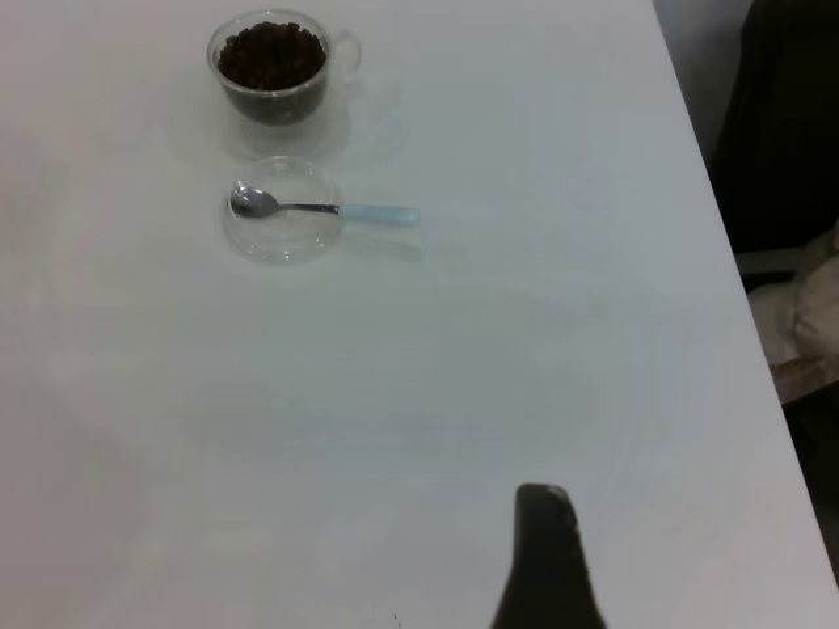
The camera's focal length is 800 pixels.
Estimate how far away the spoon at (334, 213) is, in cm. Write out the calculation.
True size ~ 13.4 cm
Edge pixels: (229, 200), (414, 224)
Apparent size = sqrt((414 - 229)**2 + (224 - 200)**2) = 187 px
Depth = focal length * true size / apparent size = 800 * 13.4 / 187 = 57.3 cm
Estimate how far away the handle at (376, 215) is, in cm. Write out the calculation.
True size ~ 5.7 cm
Edge pixels: (340, 215), (418, 215)
Apparent size = 418 - 340 = 78 px
Depth = focal length * true size / apparent size = 800 * 5.7 / 78 = 58.5 cm
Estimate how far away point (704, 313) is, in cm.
54.0
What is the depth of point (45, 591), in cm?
43.7
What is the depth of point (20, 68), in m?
0.637
